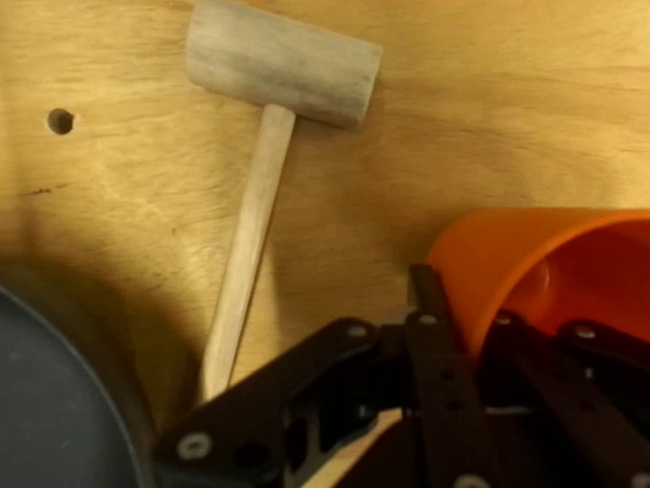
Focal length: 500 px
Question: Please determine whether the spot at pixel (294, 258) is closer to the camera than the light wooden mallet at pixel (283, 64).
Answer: No

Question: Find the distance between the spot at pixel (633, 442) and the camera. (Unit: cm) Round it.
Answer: About 7 cm

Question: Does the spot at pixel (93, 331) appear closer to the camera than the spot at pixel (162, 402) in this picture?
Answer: Yes

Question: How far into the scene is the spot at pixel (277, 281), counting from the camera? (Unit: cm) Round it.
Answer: About 20 cm

